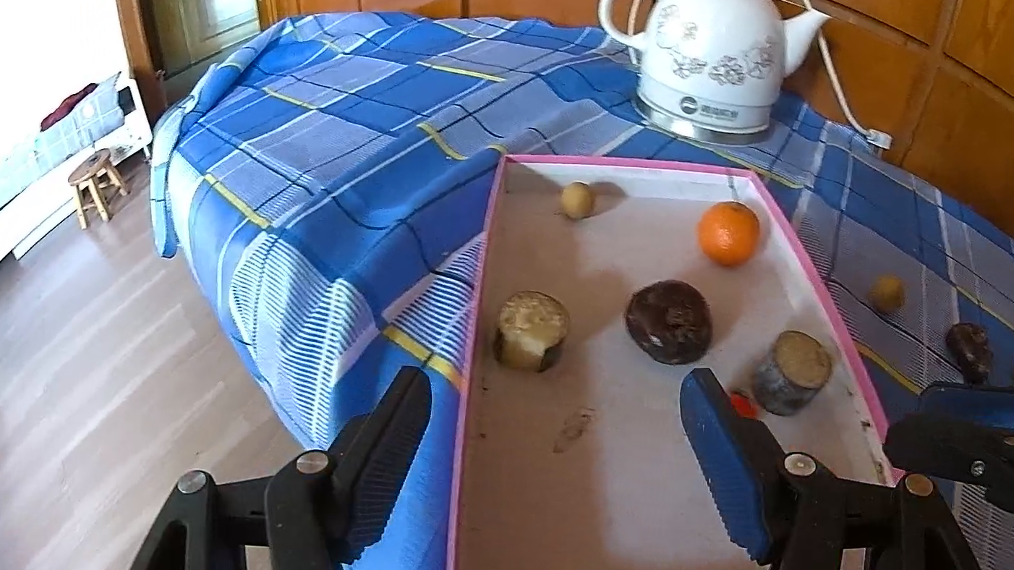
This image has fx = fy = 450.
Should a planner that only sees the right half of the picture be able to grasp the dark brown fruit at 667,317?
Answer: yes
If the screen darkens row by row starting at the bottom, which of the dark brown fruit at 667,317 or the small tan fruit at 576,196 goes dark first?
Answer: the dark brown fruit
